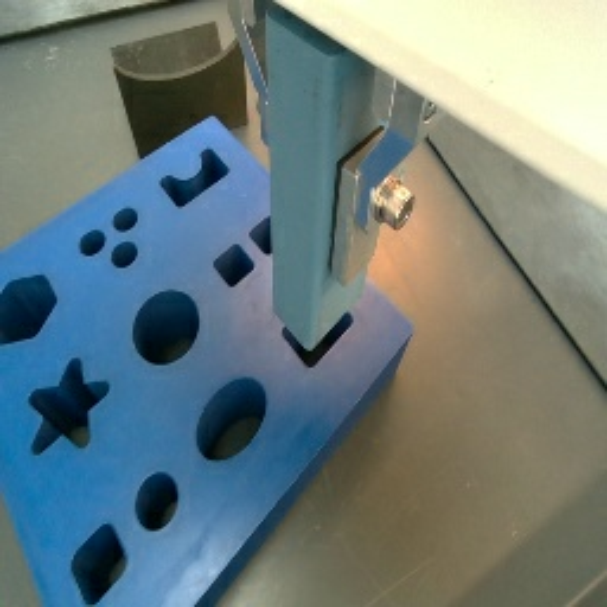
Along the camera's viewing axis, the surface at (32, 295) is 26 cm out.
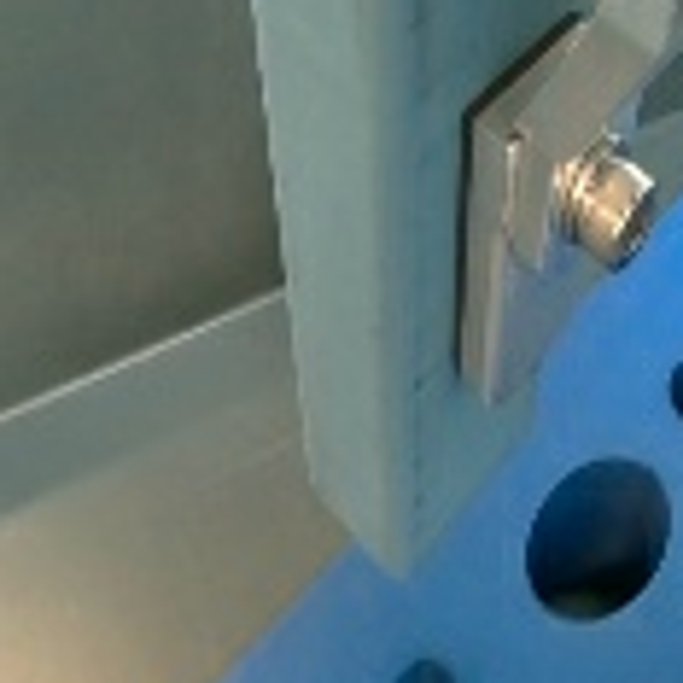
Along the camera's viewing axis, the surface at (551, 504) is 24 cm out.
